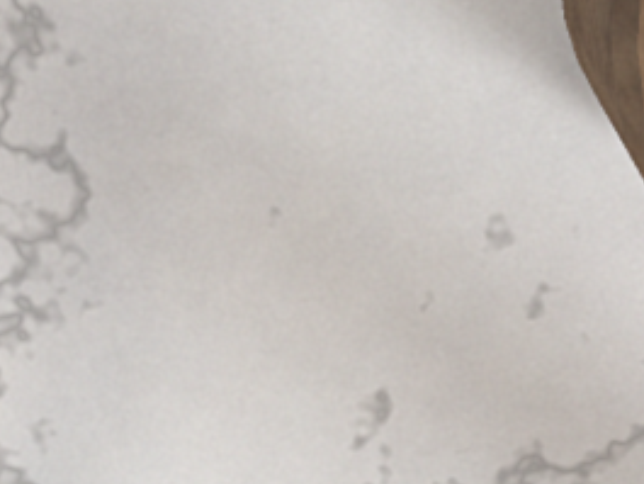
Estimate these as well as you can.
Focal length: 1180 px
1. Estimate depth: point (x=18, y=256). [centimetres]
12.1 centimetres.
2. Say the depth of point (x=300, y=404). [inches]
4.9 inches.
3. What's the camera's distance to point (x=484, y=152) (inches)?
4.4 inches.
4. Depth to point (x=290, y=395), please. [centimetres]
12.3 centimetres.
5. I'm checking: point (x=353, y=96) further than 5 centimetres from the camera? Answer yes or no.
Yes.
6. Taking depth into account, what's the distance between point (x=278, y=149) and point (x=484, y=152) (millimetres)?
20 millimetres.
